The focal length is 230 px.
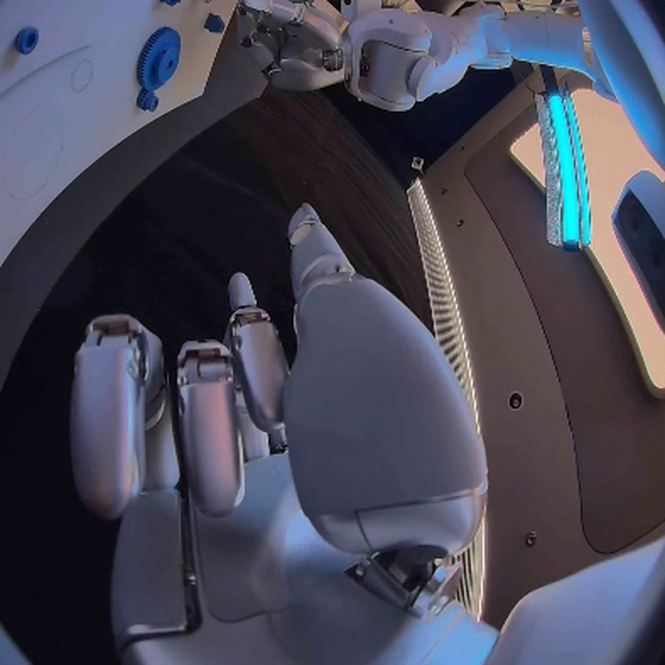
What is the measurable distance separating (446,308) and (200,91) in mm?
1862

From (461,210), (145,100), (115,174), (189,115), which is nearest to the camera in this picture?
(145,100)

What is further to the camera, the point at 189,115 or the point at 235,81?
the point at 235,81

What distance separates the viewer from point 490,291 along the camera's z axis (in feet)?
4.809

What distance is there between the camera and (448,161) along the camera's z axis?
2.251 meters

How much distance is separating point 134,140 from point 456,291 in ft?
6.501

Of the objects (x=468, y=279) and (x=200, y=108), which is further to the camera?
(x=468, y=279)

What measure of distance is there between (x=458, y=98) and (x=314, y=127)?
188.7 cm

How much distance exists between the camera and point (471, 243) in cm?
171.1

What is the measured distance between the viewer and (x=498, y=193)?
1601 millimetres

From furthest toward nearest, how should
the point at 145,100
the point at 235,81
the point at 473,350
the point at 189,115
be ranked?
the point at 473,350 → the point at 235,81 → the point at 189,115 → the point at 145,100

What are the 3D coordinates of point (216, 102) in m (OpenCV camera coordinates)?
(-0.227, -0.382, 0.332)

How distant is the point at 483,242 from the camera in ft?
5.310

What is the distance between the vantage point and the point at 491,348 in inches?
52.52

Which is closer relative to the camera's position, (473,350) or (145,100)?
(145,100)

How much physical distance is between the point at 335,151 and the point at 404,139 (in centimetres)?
132.1

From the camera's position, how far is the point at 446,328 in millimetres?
1657

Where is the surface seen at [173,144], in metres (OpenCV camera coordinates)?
(-0.271, -0.264, 0.277)

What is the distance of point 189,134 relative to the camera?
313mm

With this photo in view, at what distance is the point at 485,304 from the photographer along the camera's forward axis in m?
1.468

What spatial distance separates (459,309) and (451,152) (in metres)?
1.762

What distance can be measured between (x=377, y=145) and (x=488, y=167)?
1.287 meters

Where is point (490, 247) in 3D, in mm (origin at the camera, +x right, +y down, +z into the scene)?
(1284, -524, 1558)
